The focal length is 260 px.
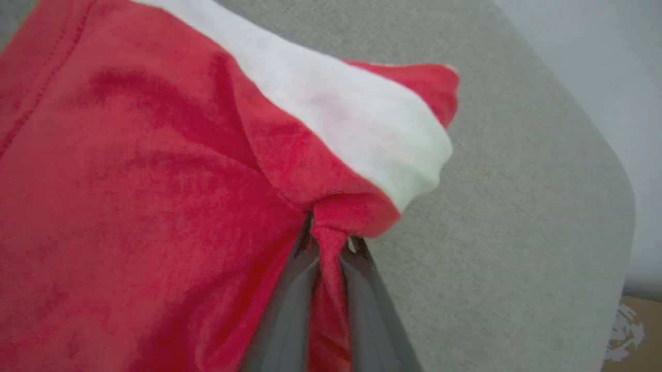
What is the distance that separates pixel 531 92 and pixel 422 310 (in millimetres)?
191

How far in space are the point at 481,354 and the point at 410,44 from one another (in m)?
0.197

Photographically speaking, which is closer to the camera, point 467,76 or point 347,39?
point 347,39

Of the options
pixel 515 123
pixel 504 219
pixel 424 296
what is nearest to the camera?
pixel 424 296

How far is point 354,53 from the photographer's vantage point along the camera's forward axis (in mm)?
154

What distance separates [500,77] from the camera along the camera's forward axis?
0.615ft

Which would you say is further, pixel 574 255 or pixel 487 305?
pixel 574 255

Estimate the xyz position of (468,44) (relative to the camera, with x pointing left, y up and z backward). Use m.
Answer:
(-0.105, 0.121, -0.187)

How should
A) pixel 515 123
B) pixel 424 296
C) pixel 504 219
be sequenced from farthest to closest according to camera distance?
pixel 515 123
pixel 504 219
pixel 424 296

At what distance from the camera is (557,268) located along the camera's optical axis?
0.161m

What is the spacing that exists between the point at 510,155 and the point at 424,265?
10.1 cm

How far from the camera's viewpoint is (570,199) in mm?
180

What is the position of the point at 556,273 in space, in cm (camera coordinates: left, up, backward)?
(-14.9, -4.5, -16.0)

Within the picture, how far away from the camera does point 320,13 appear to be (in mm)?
152

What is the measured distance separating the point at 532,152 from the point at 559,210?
46 mm

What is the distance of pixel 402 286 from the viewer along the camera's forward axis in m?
0.130

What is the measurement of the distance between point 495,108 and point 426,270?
0.425 ft

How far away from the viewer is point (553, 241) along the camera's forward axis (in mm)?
166

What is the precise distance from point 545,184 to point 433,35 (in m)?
0.132

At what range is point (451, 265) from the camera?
0.138 meters

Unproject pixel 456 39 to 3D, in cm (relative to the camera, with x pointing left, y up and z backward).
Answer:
(-9.4, 12.3, -18.4)

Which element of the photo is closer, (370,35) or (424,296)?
(424,296)

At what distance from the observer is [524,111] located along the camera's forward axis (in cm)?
18.2
